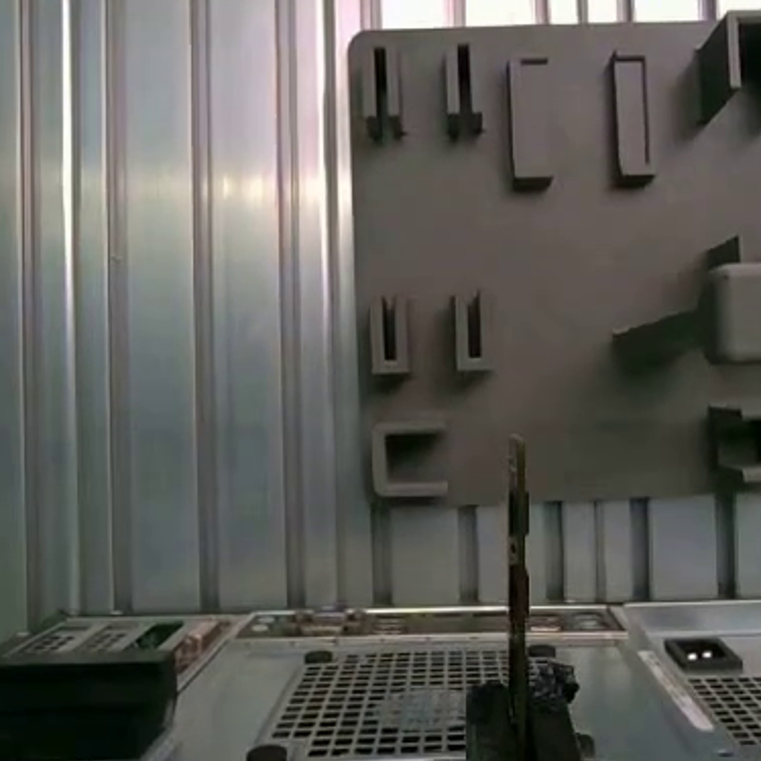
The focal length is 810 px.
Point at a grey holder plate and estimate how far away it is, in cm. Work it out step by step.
Pixel: (558, 180)
Opposite edges: (578, 27), (603, 496)
Size in pixels = sqrt((603 - 578)^2 + (496 - 27)^2) = 470 px
True size: about 21.4 cm
Depth = focal length * true size / size in pixels = 810 * 21.4 / 470 = 36.9 cm
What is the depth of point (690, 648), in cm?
33.6
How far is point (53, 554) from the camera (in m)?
0.366
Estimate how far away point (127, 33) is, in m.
0.371
